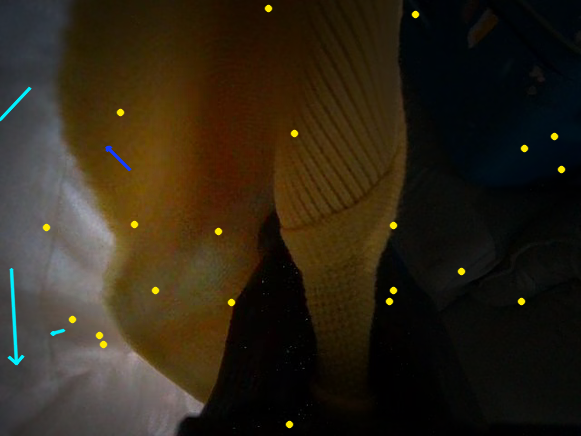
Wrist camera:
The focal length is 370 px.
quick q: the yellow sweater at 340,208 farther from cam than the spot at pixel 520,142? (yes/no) no
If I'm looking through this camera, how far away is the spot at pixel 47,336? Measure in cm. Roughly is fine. roughly 17 cm
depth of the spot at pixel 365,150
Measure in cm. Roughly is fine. roughly 5 cm
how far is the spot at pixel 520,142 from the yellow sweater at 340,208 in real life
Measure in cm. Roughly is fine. roughly 42 cm
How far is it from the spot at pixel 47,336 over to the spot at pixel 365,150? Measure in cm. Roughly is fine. roughly 19 cm
